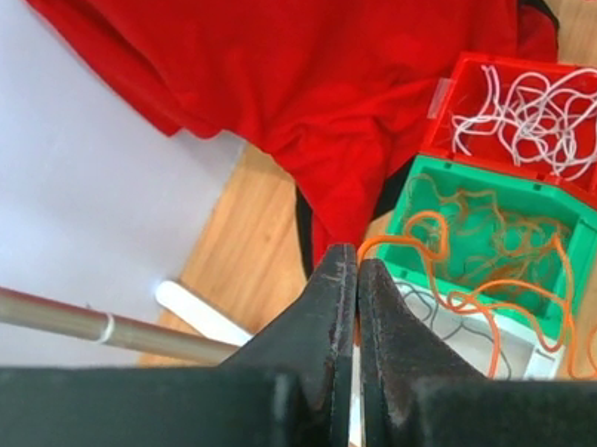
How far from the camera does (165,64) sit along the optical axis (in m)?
0.628

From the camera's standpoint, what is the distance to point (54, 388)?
36 millimetres

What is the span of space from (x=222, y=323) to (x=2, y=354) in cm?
21.9

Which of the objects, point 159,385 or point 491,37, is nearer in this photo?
point 159,385

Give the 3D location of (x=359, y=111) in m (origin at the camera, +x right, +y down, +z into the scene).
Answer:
(0.067, -0.121, 0.685)

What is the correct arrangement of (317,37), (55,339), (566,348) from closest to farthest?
(566,348) → (317,37) → (55,339)

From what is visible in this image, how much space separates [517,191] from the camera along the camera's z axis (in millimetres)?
560

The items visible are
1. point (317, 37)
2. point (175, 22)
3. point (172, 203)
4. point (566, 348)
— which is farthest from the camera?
point (172, 203)

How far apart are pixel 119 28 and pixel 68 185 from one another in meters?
0.170

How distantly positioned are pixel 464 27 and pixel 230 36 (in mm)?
233

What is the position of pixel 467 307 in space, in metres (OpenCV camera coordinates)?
(0.150, 0.074, 0.558)

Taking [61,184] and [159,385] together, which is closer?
[159,385]

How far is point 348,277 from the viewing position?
0.123m

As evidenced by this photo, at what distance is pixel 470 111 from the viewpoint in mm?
639

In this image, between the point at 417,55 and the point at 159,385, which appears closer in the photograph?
the point at 159,385

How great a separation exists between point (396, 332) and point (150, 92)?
0.604m

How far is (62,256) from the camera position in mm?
685

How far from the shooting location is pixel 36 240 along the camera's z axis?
655 millimetres

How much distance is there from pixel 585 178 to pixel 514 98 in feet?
0.354

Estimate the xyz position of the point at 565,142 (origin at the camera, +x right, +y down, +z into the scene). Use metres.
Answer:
(0.257, -0.077, 0.591)

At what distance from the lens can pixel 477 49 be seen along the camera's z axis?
630mm

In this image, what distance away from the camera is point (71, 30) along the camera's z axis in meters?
0.591

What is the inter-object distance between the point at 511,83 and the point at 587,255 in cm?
18.4
